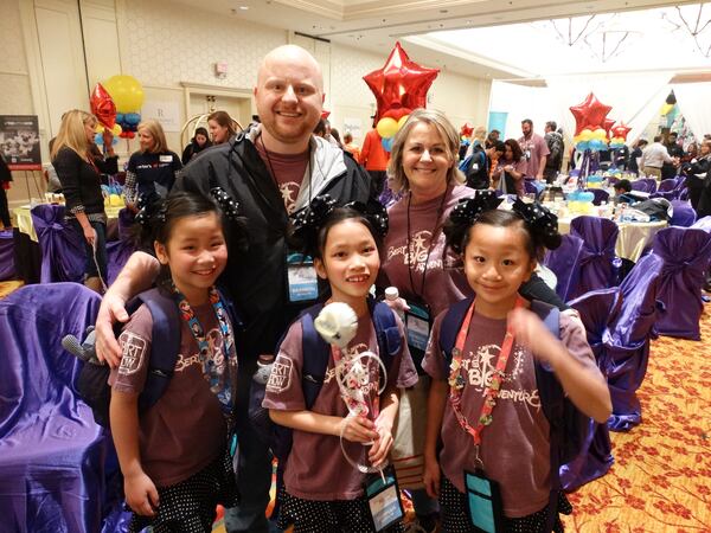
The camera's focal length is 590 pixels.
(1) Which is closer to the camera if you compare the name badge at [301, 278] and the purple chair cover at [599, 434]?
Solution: The name badge
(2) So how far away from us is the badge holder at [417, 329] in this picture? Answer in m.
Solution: 1.53 m
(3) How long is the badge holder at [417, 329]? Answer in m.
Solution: 0.17 m
